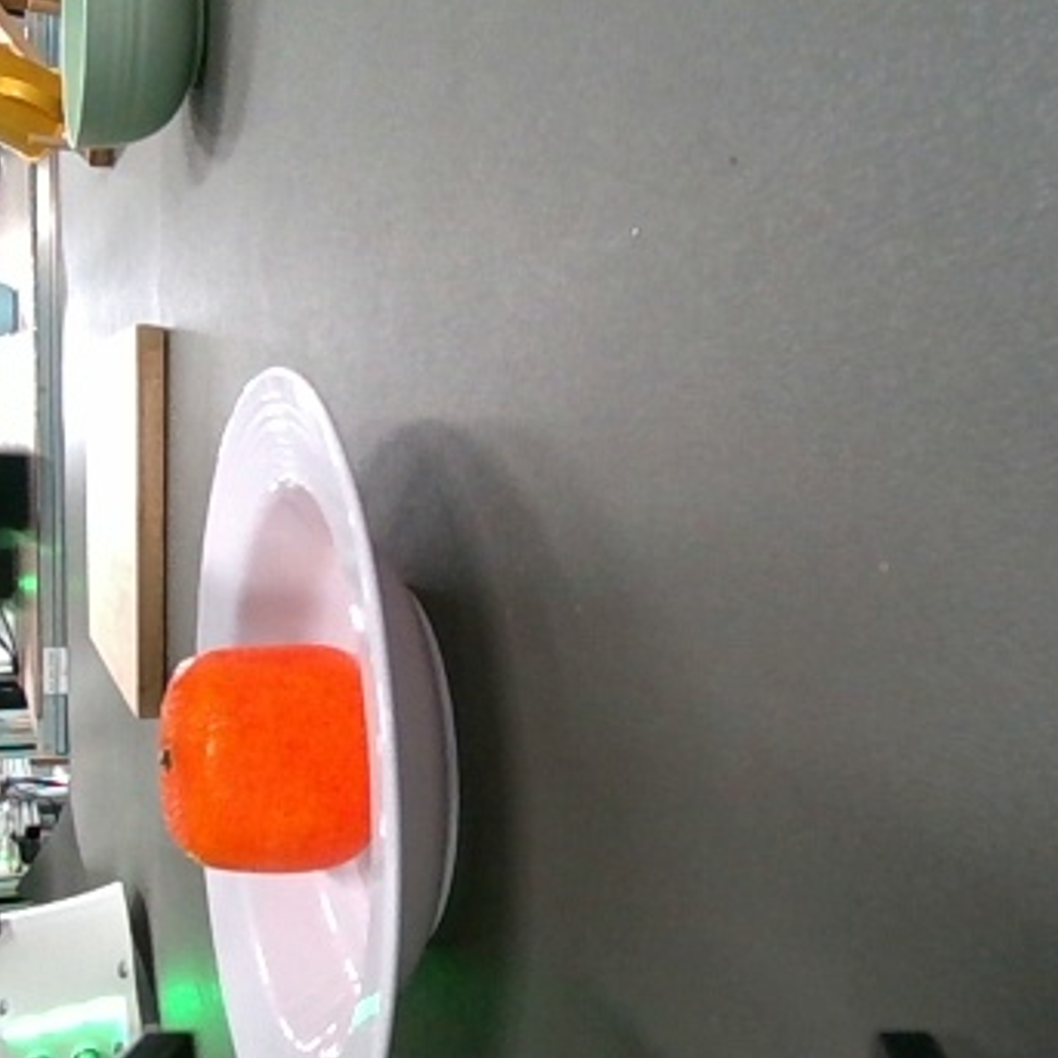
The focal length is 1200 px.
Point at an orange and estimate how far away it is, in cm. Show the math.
Location: (260, 720)
Edge pixels: (265, 646), (265, 871)
Size in pixels = 871 - 646 = 225 px
Physical size ≈ 6.2 cm
Depth = focal length * physical size / size in pixels = 1200 * 6.2 / 225 = 33.1 cm
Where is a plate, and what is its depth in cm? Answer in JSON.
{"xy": [316, 945], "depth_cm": 36.3}
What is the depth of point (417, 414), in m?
0.319
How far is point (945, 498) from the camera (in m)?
0.152
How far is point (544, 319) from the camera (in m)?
0.251
